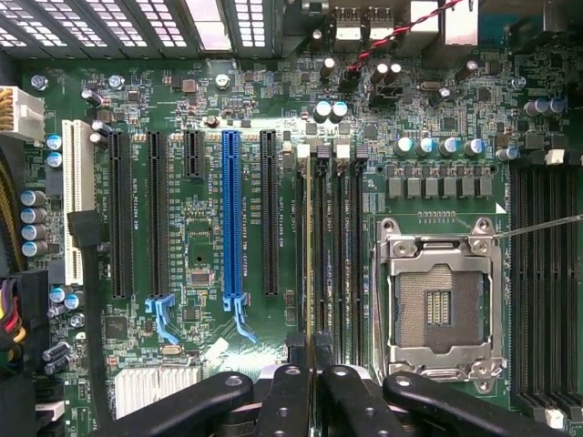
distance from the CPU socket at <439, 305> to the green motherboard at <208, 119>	0.168 m.
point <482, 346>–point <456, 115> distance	0.134 m.
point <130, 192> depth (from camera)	0.198 m.
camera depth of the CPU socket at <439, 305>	0.204 m.
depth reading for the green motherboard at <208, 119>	0.200 m.
